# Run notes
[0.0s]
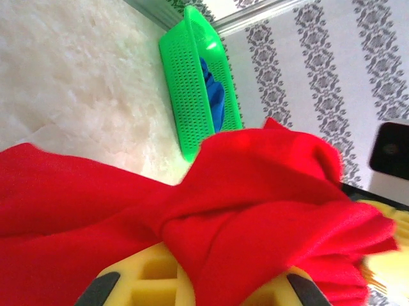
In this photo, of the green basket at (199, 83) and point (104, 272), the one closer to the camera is point (104, 272).
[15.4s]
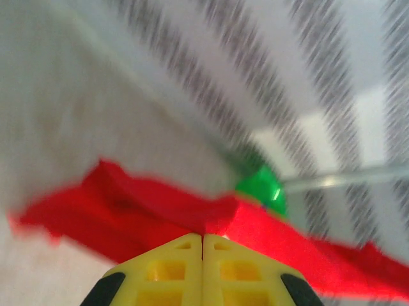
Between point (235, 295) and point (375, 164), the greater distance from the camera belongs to point (375, 164).
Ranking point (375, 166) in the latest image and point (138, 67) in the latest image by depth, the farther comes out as point (375, 166) in the latest image.
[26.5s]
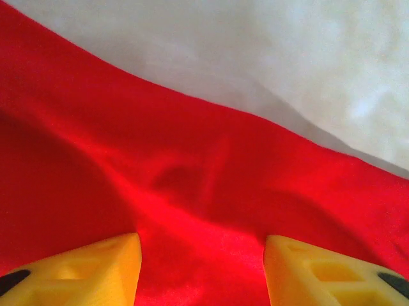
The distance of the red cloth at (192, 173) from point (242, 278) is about six centimetres.
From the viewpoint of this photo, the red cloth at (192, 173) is ten centimetres away.
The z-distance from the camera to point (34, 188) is eight centimetres.
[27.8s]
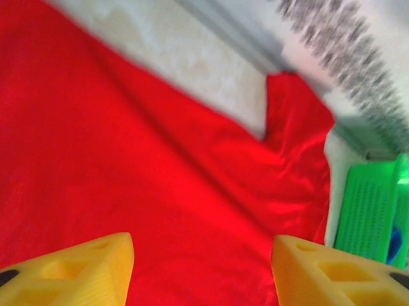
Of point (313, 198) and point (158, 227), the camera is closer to point (158, 227).
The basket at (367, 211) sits fifty-one centimetres from the camera.
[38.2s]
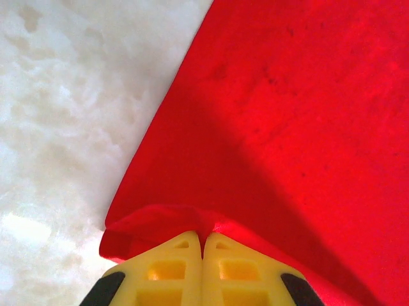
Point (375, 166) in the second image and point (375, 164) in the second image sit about one centimetre from each other.
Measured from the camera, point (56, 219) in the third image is nine centimetres away.
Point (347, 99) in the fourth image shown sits forty-four centimetres from the camera.
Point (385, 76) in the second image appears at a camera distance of fifty-two centimetres.
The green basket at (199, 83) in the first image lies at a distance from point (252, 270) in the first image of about forty-eight centimetres.
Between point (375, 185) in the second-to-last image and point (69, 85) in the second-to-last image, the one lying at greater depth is point (375, 185) in the second-to-last image.
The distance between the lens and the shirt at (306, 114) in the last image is twenty-one centimetres.
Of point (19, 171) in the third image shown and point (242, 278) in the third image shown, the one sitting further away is point (242, 278) in the third image shown.
